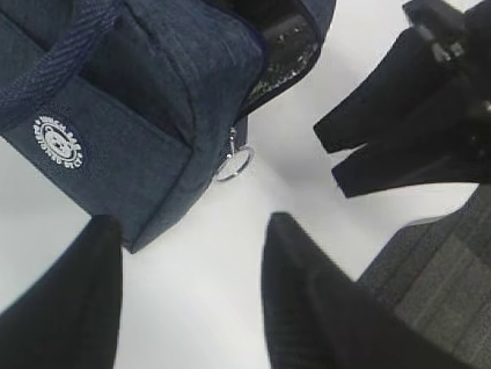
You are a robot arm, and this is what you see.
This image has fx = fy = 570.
the white logo lateral side - Left
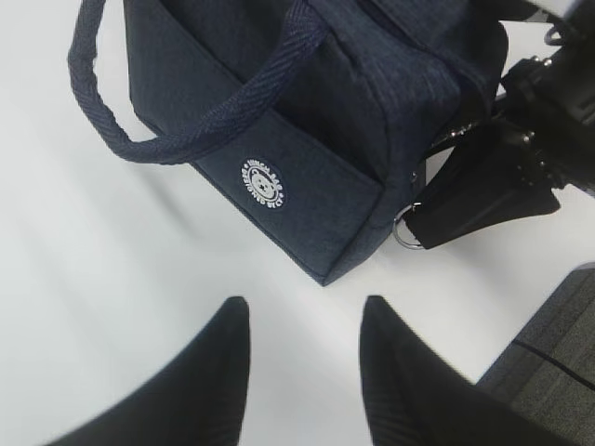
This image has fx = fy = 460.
the white logo lateral side - Left
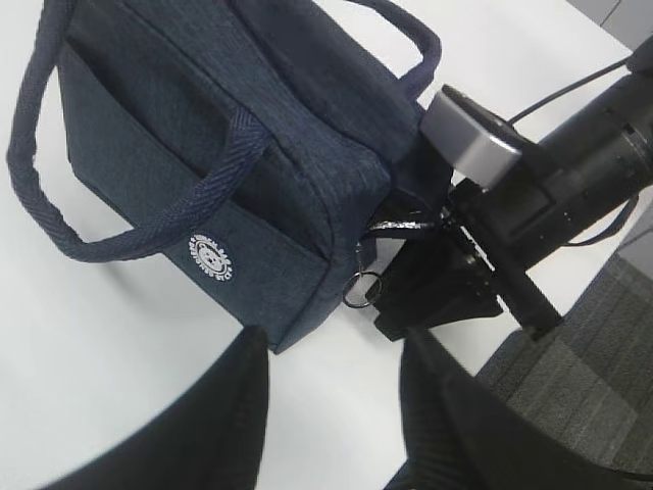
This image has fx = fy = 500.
the small round white logo lateral side - Left
